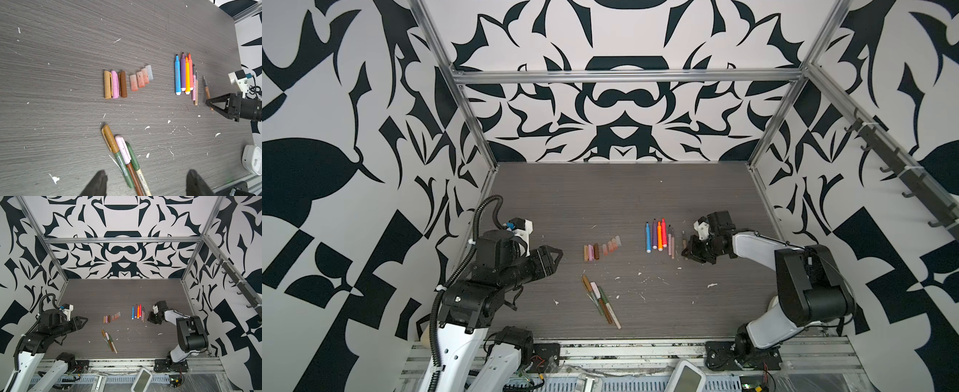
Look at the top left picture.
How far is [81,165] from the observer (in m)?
0.300

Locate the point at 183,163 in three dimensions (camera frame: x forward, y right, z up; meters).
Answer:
(0.424, 0.146, -0.169)

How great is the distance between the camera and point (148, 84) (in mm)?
404

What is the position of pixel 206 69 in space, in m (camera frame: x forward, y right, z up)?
(0.556, 0.286, 0.101)

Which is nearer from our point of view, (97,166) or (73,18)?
(97,166)

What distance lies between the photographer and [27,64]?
0.283 meters

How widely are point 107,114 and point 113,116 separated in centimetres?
1.4

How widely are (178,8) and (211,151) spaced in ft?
1.573

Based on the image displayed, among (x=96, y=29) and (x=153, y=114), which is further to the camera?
(x=153, y=114)

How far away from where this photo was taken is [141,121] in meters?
0.378

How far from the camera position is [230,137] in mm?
564

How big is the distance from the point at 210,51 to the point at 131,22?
14.46 inches

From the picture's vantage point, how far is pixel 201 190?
7.2 centimetres

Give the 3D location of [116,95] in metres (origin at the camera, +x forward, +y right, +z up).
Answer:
(0.343, -0.030, 0.006)

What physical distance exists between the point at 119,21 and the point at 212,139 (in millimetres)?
452

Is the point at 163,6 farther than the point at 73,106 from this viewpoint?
Yes

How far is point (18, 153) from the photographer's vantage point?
10.24 inches

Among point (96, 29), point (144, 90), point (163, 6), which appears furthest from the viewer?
point (163, 6)

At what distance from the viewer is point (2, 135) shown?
0.835 feet

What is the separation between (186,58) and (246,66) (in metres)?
0.504

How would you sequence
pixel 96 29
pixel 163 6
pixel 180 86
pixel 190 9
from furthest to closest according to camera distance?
pixel 190 9 > pixel 163 6 > pixel 180 86 > pixel 96 29

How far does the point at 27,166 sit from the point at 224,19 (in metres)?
0.892

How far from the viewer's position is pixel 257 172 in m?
0.551
